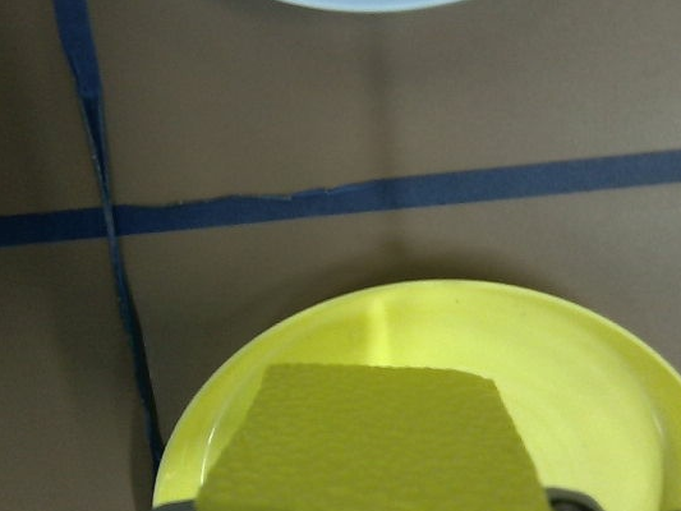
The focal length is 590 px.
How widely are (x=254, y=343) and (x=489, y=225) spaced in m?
0.085

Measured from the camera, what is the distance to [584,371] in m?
0.198

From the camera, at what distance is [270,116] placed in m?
0.182

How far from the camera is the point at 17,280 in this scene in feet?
0.655

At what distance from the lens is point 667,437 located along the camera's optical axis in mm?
203

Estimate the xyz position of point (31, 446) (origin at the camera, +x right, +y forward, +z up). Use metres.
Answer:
(-0.115, 0.219, -0.071)

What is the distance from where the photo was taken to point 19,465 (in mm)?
221

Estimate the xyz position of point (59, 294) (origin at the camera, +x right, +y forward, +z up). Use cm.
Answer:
(-9.6, 20.1, -1.3)

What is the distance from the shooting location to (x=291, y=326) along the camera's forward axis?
0.192 metres

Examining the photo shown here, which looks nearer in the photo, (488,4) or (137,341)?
(488,4)

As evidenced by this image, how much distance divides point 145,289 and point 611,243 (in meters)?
0.154

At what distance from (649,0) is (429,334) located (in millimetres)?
119

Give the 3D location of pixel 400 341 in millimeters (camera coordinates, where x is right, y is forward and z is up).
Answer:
(20, 199, -29)

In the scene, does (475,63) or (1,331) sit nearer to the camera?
(475,63)

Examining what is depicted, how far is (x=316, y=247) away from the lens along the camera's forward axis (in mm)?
193

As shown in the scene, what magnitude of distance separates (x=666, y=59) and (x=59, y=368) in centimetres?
22.2

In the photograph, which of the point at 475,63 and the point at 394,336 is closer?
the point at 475,63

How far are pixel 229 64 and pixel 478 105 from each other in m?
0.077

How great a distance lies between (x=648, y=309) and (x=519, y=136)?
73 mm

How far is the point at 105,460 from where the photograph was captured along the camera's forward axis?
0.219 meters

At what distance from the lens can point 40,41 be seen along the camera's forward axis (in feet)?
0.580
